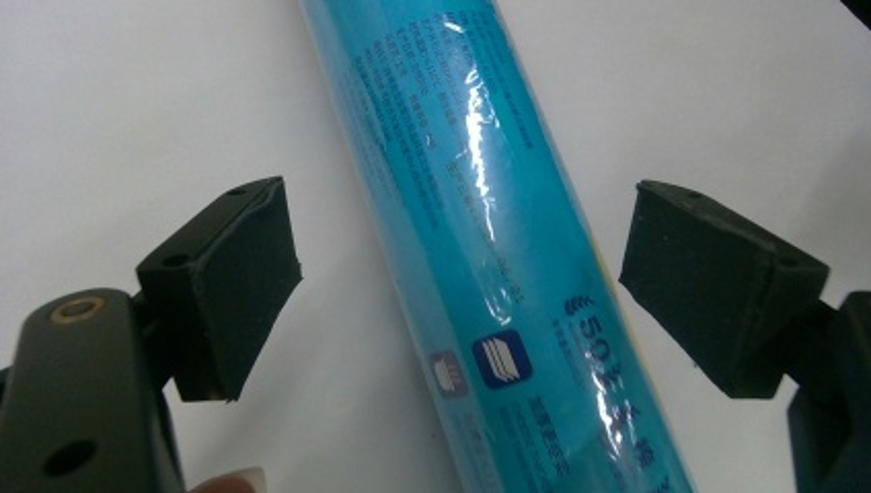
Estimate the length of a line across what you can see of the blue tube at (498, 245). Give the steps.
Actual size ≈ 5.1 cm
Edges: (397, 286), (580, 213)
Apparent size = sqrt((580 - 397)^2 + (286 - 213)^2) = 197 px
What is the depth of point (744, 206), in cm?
19.8
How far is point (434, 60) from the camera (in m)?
0.111
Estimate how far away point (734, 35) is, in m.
0.223
